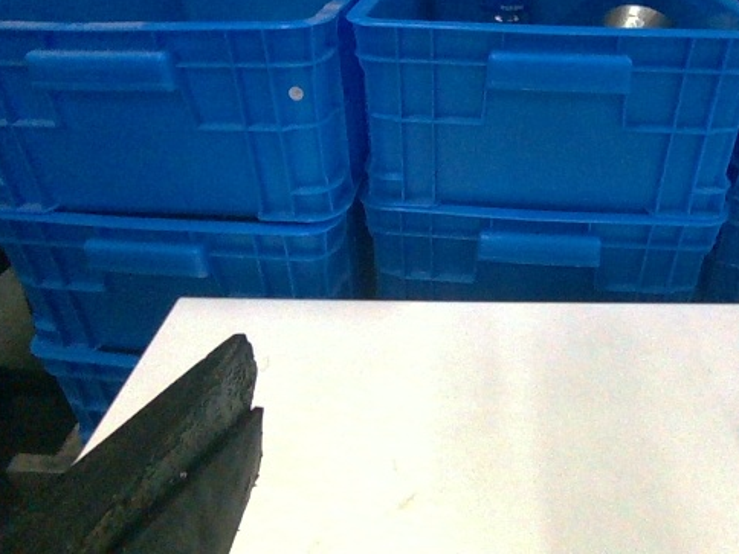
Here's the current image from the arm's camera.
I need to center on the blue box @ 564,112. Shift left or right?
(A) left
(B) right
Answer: B
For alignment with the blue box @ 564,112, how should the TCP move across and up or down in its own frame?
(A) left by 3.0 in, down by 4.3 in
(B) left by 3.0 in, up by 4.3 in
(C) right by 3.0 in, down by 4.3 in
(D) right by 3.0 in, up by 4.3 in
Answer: C
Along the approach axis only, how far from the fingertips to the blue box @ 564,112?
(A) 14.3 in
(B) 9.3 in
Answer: A
